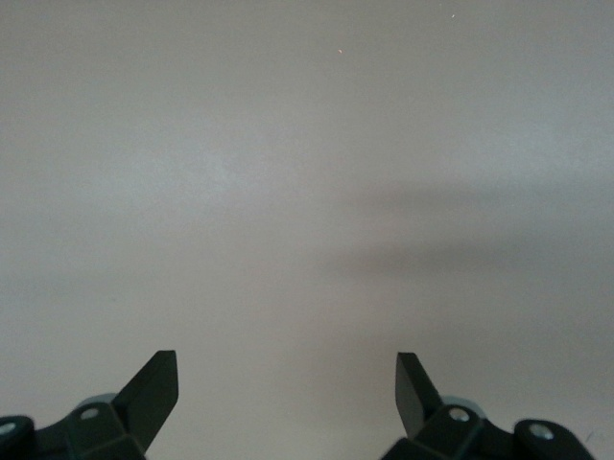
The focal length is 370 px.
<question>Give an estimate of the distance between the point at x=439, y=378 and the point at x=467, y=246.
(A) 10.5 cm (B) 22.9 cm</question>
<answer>B</answer>
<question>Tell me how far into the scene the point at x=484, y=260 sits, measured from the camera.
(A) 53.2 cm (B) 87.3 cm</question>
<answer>A</answer>
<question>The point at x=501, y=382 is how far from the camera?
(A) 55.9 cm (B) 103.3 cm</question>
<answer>A</answer>
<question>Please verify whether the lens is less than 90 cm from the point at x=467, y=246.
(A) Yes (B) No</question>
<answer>A</answer>
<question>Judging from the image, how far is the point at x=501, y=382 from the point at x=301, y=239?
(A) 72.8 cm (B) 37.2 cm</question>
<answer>B</answer>
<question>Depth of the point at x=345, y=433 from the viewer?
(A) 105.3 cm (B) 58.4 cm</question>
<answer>B</answer>
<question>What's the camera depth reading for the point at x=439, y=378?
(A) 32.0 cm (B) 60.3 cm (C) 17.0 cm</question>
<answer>B</answer>
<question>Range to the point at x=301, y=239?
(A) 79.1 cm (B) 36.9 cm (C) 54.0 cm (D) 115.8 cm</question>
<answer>C</answer>
